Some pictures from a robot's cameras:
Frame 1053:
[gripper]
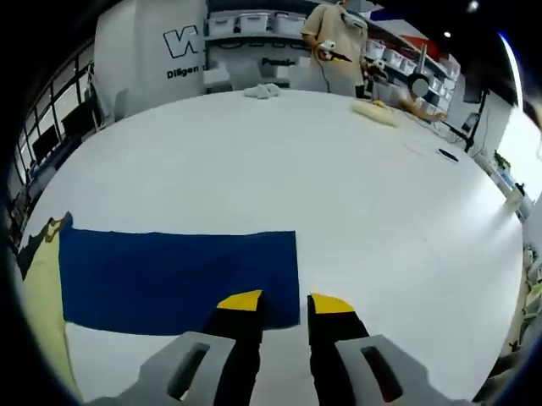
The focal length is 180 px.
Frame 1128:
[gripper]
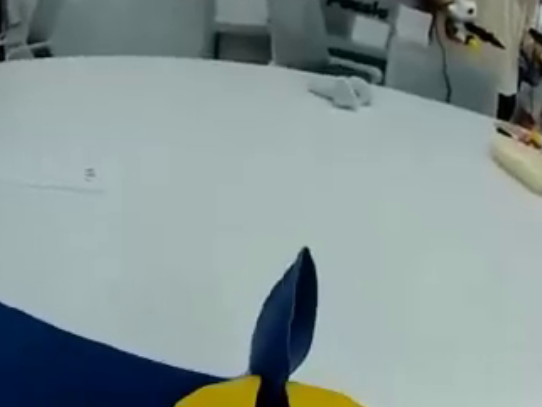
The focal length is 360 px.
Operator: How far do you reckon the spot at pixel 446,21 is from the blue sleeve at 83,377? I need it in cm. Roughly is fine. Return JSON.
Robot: {"value_cm": 114}
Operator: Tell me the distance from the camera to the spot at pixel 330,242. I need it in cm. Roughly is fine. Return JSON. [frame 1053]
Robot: {"value_cm": 18}
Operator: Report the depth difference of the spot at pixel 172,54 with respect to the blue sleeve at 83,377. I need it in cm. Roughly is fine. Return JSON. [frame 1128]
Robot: {"value_cm": 216}
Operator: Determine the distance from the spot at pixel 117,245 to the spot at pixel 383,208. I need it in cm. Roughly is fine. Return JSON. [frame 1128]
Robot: {"value_cm": 31}
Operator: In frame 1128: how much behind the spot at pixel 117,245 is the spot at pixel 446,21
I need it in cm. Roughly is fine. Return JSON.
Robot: {"value_cm": 56}
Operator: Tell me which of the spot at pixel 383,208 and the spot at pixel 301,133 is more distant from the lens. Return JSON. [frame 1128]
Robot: {"value": "spot at pixel 301,133"}
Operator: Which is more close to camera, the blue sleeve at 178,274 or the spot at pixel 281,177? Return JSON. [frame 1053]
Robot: {"value": "blue sleeve at 178,274"}
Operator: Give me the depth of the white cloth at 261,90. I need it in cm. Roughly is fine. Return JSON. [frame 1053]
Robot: {"value_cm": 57}
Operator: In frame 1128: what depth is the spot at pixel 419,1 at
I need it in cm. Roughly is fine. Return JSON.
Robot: {"value_cm": 218}
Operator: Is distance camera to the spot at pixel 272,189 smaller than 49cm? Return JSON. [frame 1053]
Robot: {"value": true}
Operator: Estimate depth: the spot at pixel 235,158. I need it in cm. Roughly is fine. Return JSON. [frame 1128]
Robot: {"value_cm": 47}
